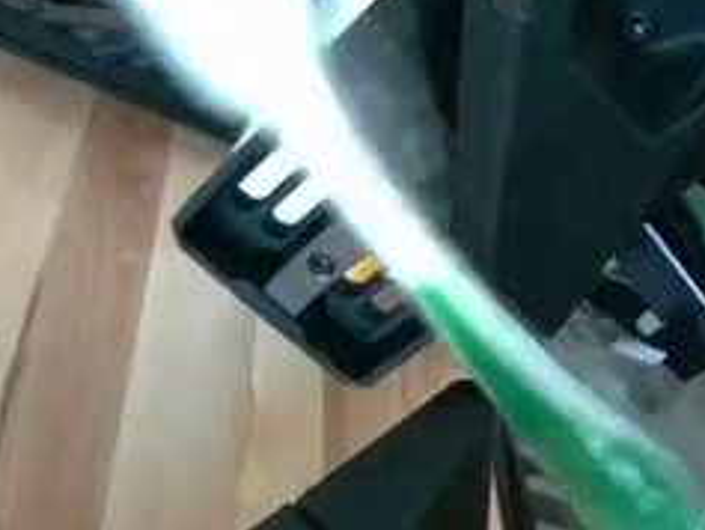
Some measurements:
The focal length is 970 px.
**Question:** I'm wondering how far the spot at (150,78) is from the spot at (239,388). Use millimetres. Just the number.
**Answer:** 195

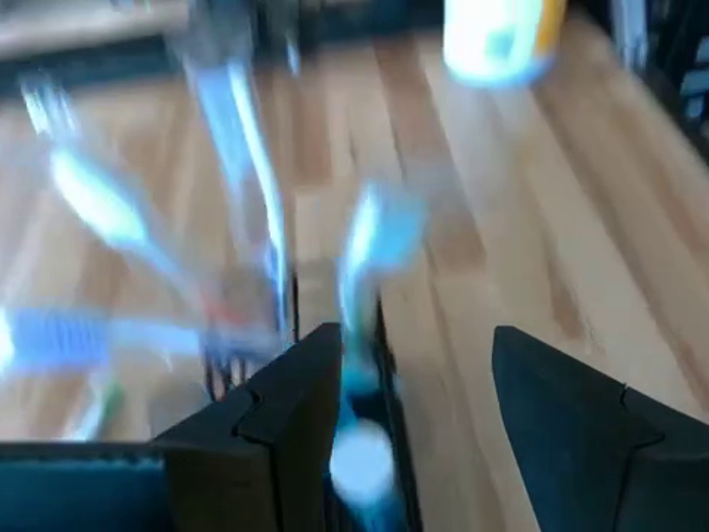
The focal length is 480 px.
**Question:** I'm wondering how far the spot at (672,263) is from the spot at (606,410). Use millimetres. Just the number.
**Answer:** 301

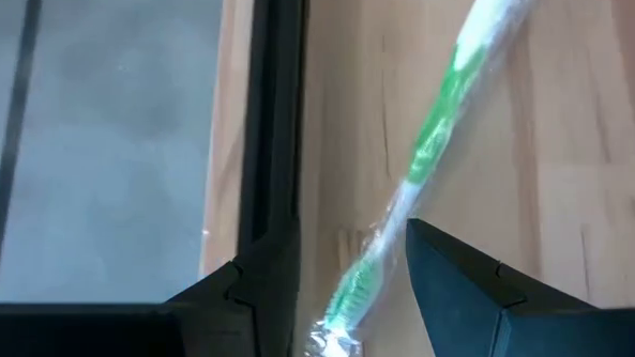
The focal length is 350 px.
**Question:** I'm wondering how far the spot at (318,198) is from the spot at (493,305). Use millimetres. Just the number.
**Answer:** 91

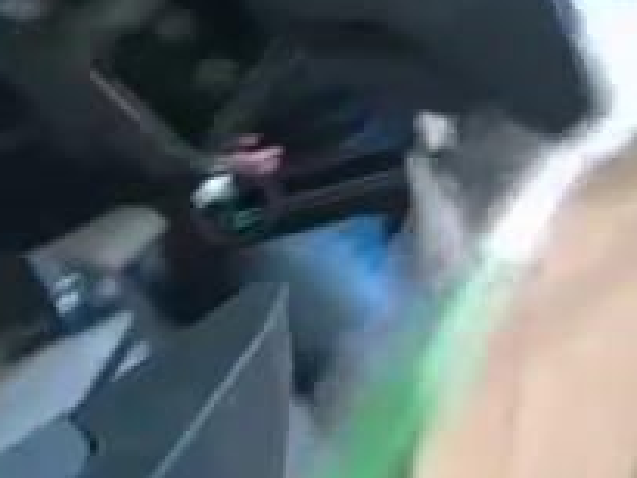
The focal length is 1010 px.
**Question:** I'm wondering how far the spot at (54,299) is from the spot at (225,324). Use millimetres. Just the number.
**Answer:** 2820

